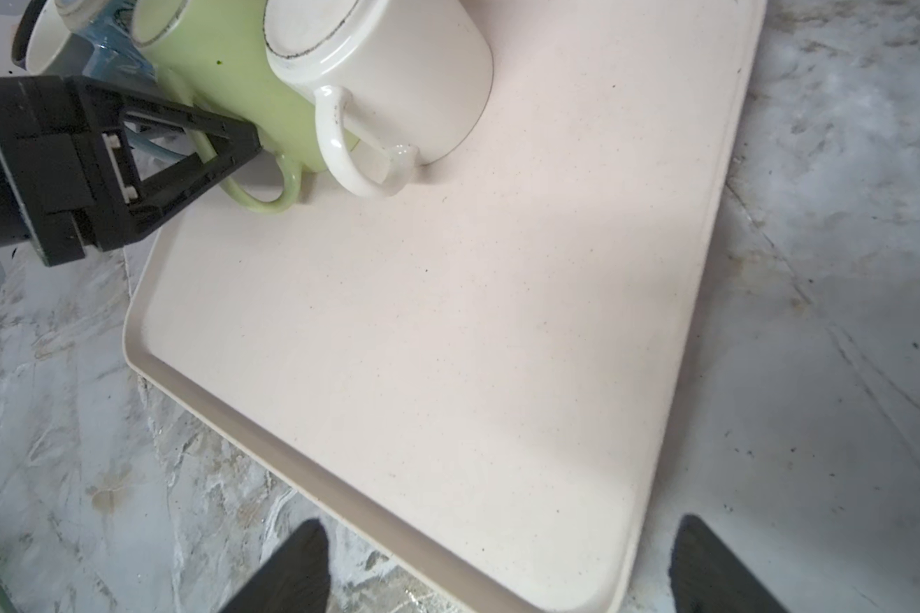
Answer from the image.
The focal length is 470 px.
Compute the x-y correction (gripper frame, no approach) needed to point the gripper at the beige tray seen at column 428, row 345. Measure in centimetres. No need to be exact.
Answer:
It's 4 centimetres left and 4 centimetres down in the gripper's frame.
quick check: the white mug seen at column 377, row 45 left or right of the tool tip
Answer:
Going by the photo, left.
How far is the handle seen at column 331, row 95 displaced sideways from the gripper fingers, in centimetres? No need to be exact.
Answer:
About 7 centimetres left.
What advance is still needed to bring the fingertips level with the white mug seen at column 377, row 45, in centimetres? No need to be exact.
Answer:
Estimated 14 centimetres.
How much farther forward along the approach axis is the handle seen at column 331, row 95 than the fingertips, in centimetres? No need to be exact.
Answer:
14 centimetres from the fingertips.
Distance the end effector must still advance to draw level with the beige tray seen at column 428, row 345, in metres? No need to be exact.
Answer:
0.13 metres from the fingertips.
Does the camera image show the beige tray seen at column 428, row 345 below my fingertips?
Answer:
No.
